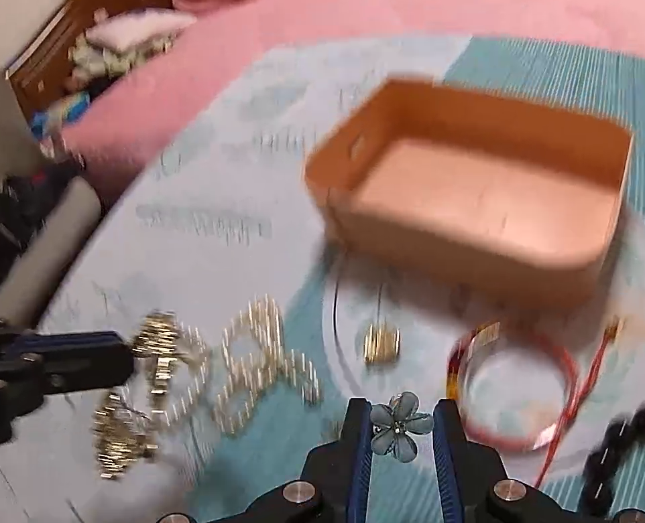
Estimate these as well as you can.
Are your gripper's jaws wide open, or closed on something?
My gripper is closed on a small grey flower-shaped piece.
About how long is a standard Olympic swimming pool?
50 metres
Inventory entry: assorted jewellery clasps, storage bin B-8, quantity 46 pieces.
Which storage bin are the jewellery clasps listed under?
Bin B-8
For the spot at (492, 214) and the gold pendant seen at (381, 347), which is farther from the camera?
the spot at (492, 214)
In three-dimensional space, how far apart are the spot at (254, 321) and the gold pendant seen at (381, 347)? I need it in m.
about 0.073 meters
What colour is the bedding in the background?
Pink
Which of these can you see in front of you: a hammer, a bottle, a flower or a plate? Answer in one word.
Flower
